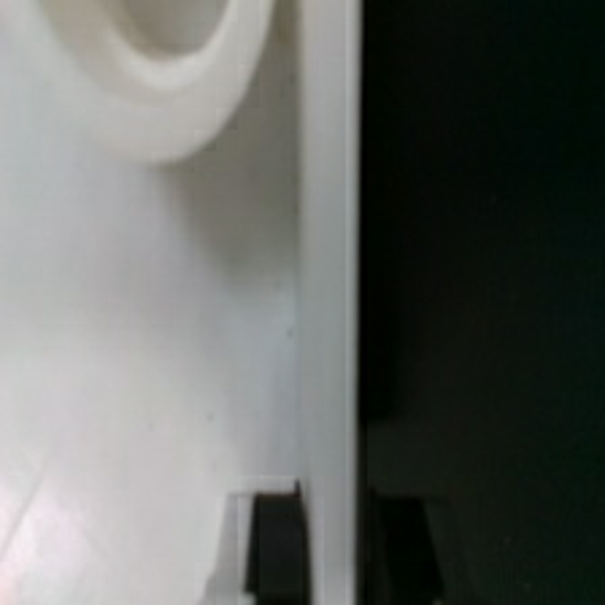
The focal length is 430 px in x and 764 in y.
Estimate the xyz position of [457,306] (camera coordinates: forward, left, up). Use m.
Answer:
(0.126, -0.045, -0.001)

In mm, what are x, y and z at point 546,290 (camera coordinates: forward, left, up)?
(127, -71, 1)

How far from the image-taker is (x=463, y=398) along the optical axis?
132mm

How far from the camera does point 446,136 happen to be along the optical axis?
118 millimetres

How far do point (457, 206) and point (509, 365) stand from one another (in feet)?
0.110

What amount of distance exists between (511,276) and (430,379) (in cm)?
2.9

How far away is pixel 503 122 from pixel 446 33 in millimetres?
22

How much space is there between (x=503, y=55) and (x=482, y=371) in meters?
0.052

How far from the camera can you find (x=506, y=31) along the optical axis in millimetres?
115

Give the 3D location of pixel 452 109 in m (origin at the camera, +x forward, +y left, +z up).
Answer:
(0.117, -0.040, 0.029)

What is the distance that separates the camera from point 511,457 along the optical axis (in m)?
0.136

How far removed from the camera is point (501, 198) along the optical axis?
12.2 cm

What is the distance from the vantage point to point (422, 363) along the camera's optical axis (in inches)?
5.08

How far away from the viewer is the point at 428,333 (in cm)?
12.7

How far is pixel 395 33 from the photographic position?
114 millimetres

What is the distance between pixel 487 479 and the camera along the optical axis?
137 millimetres

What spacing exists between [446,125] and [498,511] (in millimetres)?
73

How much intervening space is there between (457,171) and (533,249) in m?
0.027
